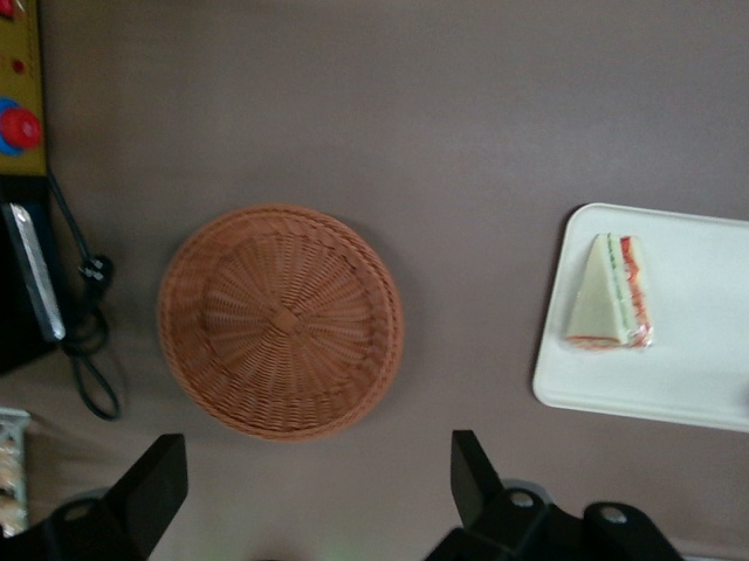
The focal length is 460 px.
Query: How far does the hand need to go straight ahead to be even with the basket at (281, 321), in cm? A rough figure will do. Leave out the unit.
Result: 41
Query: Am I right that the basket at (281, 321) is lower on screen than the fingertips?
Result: no
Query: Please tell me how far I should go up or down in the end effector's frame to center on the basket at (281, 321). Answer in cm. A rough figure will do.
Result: 6 down
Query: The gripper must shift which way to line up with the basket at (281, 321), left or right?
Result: left
